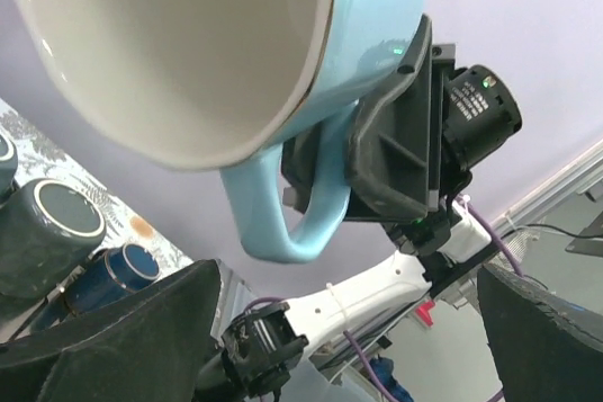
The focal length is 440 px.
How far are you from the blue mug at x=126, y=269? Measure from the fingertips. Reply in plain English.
The Euclidean distance from the gripper fingertips to the blue mug at x=126, y=269 is 383 mm.
